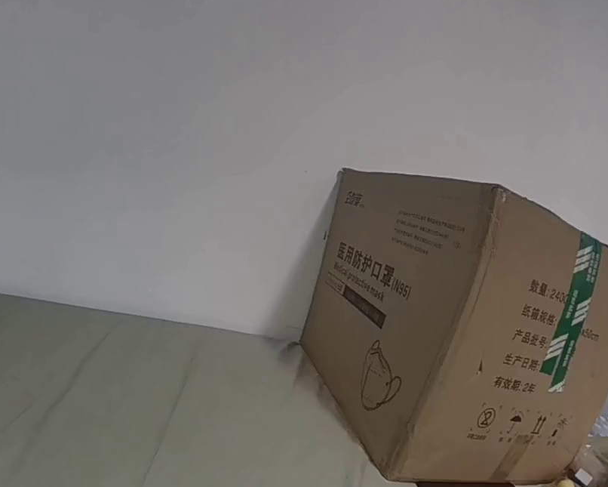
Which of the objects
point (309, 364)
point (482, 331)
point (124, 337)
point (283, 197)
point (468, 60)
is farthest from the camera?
point (468, 60)

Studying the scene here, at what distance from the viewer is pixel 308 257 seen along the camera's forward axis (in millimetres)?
1200

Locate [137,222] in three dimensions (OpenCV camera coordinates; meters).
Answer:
(-0.417, -0.062, 1.041)

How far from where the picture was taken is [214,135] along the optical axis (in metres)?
1.067

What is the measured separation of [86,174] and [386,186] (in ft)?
2.354

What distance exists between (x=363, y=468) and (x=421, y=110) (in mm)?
959

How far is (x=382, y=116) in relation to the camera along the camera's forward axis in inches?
46.82

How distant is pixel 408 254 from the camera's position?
0.809 meters

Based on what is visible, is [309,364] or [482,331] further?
[309,364]

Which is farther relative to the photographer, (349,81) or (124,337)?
(349,81)

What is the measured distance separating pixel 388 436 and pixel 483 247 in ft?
1.160

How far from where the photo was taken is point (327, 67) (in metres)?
1.124

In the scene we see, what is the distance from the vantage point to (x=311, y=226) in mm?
1188

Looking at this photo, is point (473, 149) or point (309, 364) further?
point (473, 149)

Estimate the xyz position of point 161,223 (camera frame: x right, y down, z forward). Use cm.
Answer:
(-36.1, -5.8, 106.2)

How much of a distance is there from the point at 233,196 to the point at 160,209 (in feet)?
0.628

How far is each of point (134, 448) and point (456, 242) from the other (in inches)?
22.94

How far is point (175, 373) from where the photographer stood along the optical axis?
2.604 feet

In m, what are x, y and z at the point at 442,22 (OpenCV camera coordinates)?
(0.451, -0.659, 1.191)

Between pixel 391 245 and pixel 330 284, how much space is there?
288 mm

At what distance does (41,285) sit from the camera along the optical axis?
0.981m

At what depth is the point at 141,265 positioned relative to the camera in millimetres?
1062

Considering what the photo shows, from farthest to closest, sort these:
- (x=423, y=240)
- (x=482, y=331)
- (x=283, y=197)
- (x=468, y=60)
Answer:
(x=468, y=60) → (x=283, y=197) → (x=423, y=240) → (x=482, y=331)
